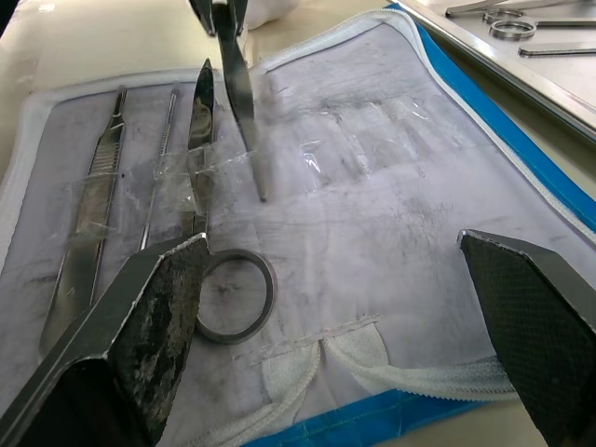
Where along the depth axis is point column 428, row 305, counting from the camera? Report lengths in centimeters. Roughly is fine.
9 cm
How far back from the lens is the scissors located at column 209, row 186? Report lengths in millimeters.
120 mm
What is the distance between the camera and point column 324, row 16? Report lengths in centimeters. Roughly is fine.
21 cm
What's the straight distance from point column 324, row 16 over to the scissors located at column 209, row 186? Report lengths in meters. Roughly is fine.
0.14 m
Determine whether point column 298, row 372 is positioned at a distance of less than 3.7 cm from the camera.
no
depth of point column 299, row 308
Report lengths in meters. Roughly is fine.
0.09 m
